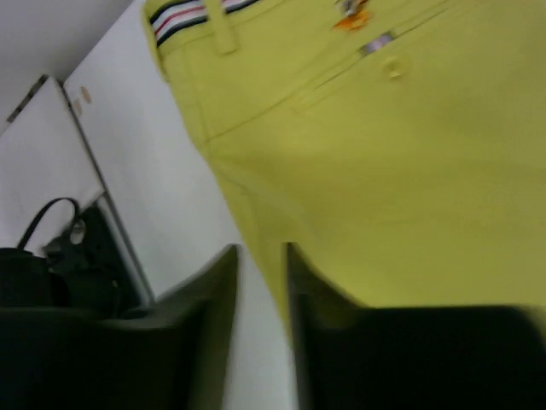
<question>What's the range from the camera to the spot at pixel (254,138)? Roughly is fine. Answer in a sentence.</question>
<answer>Seen from the camera, the spot at pixel (254,138) lies at a depth of 24 cm.</answer>
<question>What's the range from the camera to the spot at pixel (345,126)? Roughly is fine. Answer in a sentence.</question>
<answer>Seen from the camera, the spot at pixel (345,126) lies at a depth of 22 cm.</answer>
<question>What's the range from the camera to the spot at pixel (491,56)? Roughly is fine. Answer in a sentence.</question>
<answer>Seen from the camera, the spot at pixel (491,56) lies at a depth of 19 cm.</answer>
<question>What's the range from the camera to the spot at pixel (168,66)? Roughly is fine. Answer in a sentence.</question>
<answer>Seen from the camera, the spot at pixel (168,66) lies at a depth of 24 cm.</answer>
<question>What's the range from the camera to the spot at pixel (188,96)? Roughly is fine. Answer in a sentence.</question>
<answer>Seen from the camera, the spot at pixel (188,96) lies at a depth of 25 cm.</answer>
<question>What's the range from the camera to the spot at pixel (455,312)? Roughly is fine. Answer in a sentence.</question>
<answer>Seen from the camera, the spot at pixel (455,312) lies at a depth of 3 cm.</answer>
